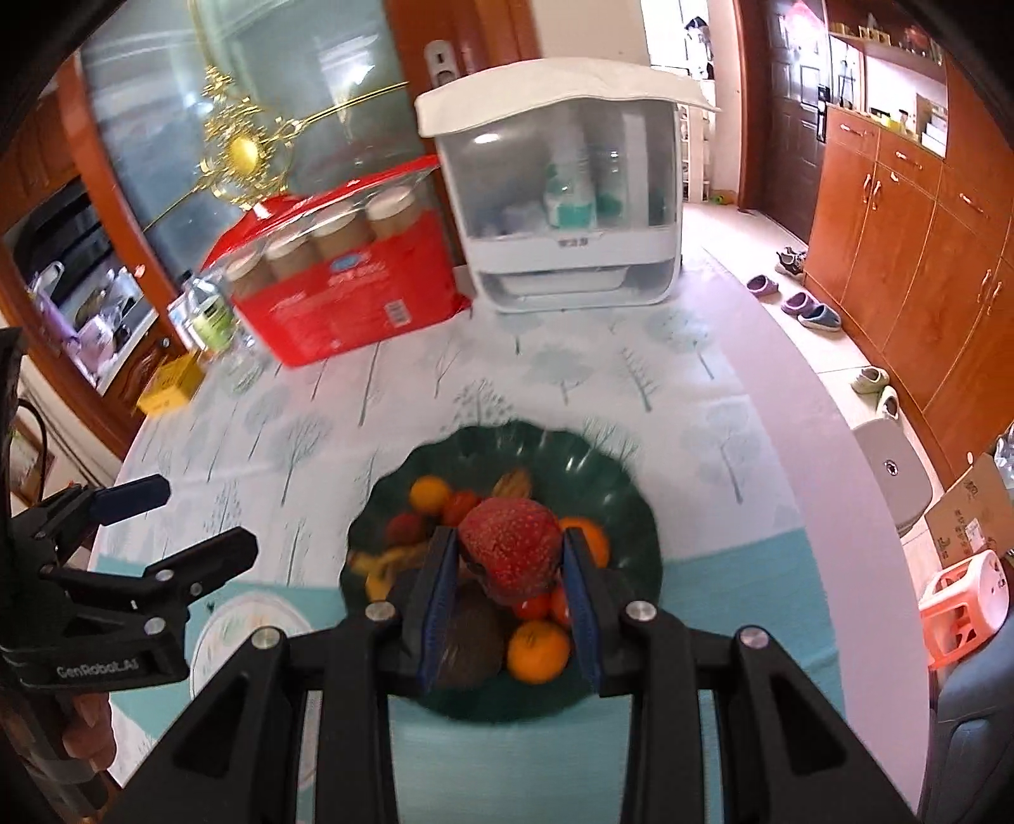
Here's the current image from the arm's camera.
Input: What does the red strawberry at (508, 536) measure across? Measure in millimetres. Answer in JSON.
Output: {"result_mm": 28}
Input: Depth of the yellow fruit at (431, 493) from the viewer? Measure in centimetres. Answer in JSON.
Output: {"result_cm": 30.1}
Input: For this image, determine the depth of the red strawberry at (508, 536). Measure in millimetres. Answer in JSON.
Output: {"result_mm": 109}
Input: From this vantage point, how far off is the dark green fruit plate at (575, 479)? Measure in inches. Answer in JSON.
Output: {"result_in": 12.0}
